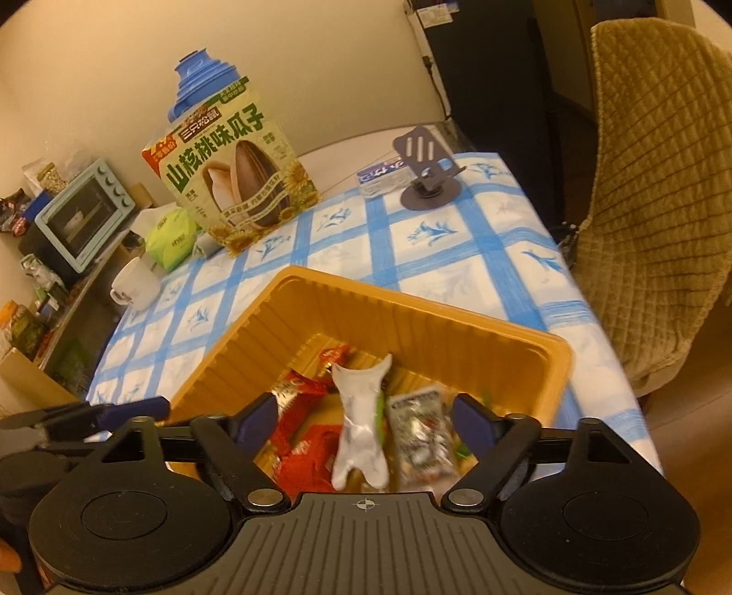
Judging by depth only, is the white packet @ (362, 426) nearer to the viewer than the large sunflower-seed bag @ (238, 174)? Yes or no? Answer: Yes.
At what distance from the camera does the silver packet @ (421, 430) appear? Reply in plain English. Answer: Somewhere near 0.22 metres.
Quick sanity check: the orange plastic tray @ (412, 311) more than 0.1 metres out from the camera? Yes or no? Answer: Yes.
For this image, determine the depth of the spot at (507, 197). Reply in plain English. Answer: Approximately 0.39 metres.
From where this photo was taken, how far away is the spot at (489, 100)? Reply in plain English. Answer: About 0.68 metres.
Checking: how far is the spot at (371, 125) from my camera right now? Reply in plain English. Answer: It's roughly 1.04 metres from the lens.
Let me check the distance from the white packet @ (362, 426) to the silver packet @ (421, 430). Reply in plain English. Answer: Around 0.04 metres, point to point.
